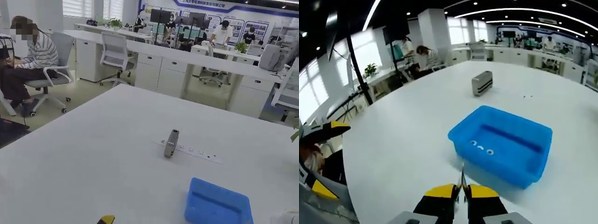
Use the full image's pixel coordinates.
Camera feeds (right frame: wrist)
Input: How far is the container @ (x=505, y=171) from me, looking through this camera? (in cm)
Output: 14.9 centimetres
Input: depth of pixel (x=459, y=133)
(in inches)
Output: 9.0 inches
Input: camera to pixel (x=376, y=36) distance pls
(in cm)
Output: 302.9 centimetres
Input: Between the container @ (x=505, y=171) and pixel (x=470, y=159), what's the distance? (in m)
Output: 0.073 metres
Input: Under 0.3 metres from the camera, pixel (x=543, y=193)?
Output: yes
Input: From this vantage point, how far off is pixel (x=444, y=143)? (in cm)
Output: 26.7 centimetres
